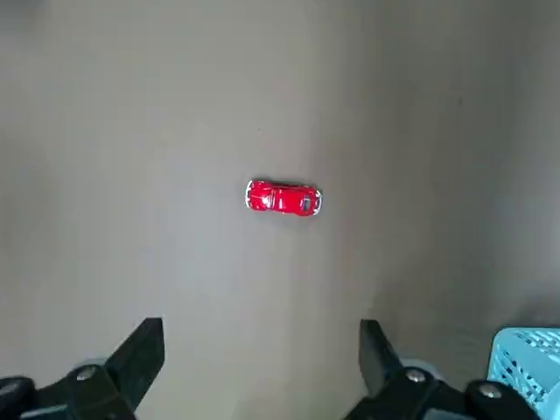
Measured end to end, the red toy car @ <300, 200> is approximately 4.7 inches.
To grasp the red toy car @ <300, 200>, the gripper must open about 1.6 inches.
